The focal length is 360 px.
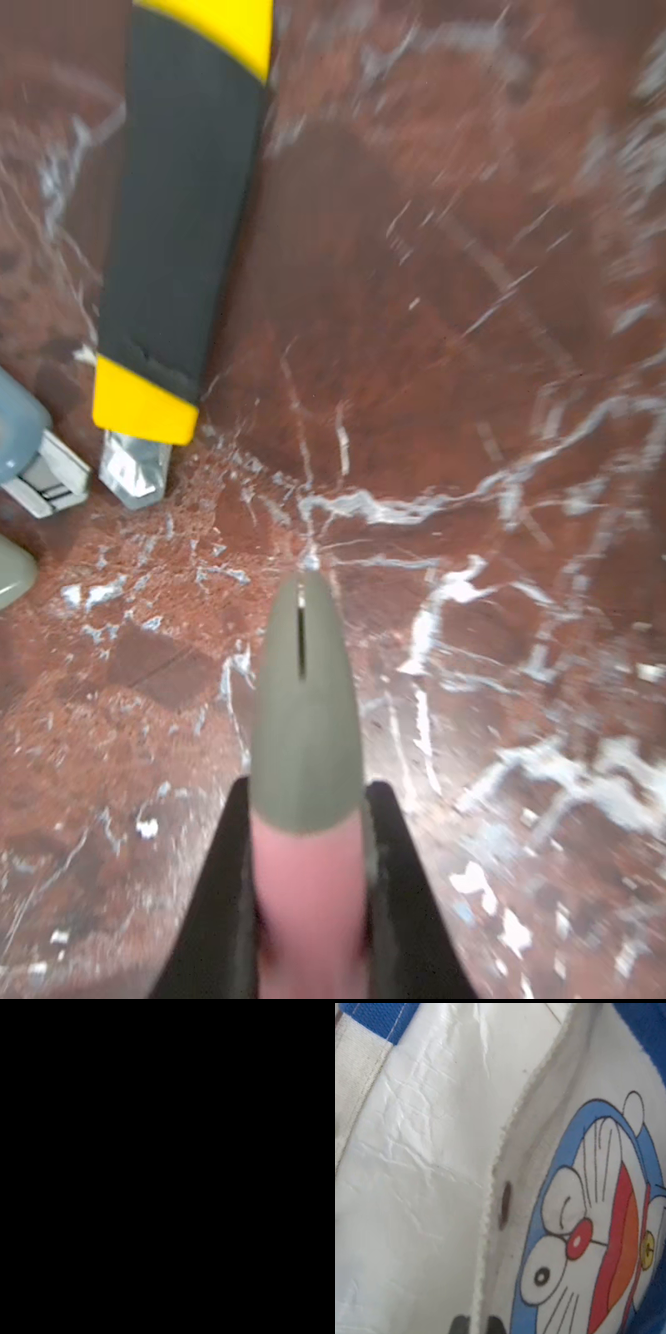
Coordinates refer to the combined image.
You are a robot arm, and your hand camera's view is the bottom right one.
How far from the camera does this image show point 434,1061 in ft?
0.688

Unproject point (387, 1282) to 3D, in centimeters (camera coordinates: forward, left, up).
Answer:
(21.1, 6.6, -6.0)

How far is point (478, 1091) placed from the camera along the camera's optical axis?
0.728 feet

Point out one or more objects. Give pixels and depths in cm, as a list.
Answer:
- blue cartoon cat [598, 1236]: 14.7 cm
- pouch [418, 1138]: 21.5 cm

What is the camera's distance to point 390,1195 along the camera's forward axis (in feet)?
0.696

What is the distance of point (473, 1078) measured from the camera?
0.219 m

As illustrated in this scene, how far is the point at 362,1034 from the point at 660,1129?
17.0cm

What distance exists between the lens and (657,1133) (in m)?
0.181

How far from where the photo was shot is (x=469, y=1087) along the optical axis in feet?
0.720

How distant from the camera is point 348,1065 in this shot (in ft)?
0.649

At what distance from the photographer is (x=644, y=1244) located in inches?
7.16

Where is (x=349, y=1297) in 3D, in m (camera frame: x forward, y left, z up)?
(0.201, 0.085, -0.066)

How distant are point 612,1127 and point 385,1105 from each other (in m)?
0.131

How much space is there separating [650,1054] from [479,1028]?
0.328 ft
